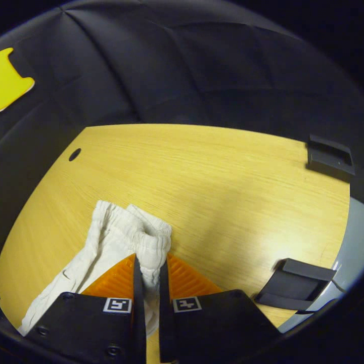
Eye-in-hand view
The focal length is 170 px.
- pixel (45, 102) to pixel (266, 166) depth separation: 16.0 centimeters
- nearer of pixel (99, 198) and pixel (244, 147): pixel (244, 147)
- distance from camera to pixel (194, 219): 19.5 centimeters
